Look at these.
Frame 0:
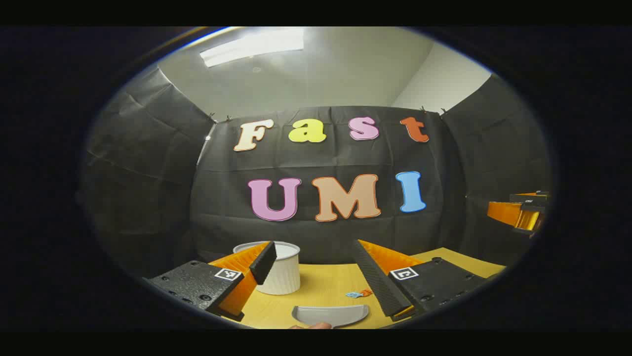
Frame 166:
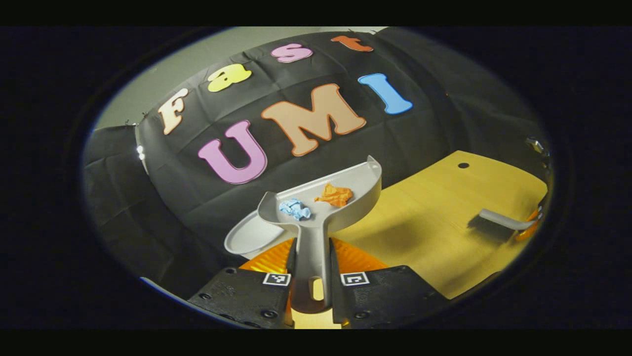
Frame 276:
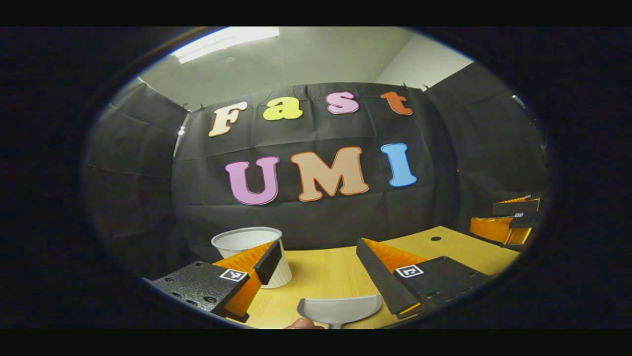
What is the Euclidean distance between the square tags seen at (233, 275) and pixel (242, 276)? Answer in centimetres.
0.5 centimeters
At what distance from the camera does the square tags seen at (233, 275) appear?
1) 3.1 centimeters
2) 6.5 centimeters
2)
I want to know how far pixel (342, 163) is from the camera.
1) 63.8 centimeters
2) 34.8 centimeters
1)
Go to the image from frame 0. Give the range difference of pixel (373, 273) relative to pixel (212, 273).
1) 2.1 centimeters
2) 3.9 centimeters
1)
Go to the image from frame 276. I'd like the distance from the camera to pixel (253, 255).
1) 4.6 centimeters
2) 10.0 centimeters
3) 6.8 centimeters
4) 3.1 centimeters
2)
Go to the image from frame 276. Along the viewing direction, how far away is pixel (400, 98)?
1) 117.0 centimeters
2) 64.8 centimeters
2)
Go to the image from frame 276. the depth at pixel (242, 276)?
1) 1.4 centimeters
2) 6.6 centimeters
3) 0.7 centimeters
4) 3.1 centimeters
2)
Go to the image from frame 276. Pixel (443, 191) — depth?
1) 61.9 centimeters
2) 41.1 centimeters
1)
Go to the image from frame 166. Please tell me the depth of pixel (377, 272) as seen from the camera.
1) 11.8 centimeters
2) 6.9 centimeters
2)
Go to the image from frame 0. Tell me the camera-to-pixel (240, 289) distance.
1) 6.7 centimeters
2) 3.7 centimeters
1)
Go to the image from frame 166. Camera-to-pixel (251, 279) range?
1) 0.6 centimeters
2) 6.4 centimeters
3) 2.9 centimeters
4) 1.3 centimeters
2)
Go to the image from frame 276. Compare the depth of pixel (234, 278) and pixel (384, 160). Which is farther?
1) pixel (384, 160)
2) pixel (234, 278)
1)
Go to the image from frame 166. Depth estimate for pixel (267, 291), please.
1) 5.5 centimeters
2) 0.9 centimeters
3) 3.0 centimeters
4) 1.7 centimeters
1)
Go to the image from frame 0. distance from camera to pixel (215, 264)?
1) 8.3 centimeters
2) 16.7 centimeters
1)
